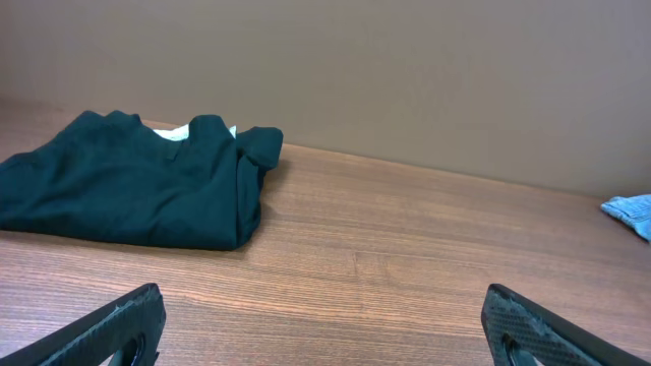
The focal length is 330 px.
Lining my fingers up with the black fabric at 116,184 takes a sideways move of 22.4 cm left.
The approach-axis offset between the TCP and the black fabric at 116,184 is 24.3 cm.
